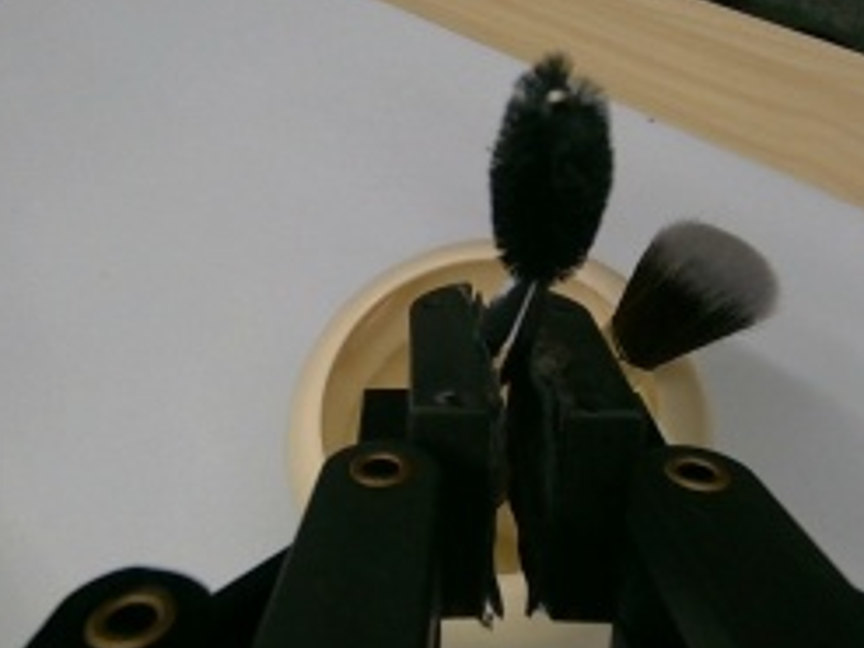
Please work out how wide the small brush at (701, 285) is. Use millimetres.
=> 22 mm or so.
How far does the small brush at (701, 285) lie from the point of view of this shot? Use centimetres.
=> That's 13.8 cm.
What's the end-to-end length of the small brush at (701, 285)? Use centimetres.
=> It comes to about 3.1 cm.
